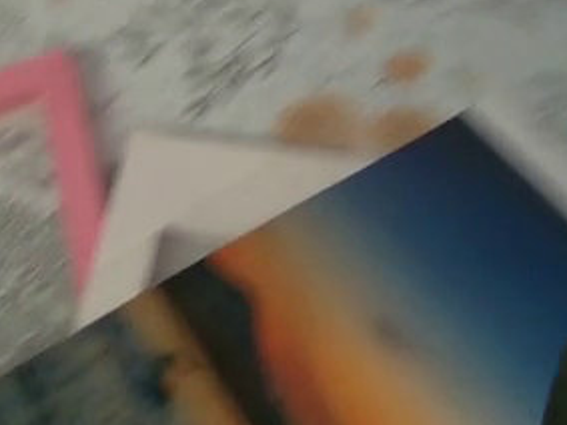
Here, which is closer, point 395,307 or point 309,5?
point 395,307

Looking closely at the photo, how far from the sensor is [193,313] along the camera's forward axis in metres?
0.367

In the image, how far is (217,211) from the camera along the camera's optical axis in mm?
410

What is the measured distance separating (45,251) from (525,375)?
21.5 cm

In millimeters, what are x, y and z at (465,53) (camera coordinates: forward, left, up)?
(436, -86, 78)

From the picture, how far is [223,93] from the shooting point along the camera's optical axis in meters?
0.441

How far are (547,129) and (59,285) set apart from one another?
234mm

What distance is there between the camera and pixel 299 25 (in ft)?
1.494

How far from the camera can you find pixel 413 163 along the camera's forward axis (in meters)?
0.405

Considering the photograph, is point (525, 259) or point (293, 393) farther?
point (525, 259)

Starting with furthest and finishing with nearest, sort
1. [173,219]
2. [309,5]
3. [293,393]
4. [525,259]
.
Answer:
[309,5], [173,219], [525,259], [293,393]

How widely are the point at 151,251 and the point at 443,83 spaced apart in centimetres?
16.1

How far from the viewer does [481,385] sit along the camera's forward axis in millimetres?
359

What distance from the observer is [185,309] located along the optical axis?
368 millimetres

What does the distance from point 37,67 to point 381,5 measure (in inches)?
7.22

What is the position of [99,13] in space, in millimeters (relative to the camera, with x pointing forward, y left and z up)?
(475, 105, 113)

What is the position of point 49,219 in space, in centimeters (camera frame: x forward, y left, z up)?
(41.7, 11.6, -0.4)

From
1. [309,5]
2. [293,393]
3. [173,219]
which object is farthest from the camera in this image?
[309,5]

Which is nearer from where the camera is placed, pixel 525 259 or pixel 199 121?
pixel 525 259

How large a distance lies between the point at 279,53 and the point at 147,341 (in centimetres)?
17.1

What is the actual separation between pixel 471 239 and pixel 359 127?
7.7cm

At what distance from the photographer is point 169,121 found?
43.7 cm

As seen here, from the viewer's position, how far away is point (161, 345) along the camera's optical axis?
36.0 centimetres
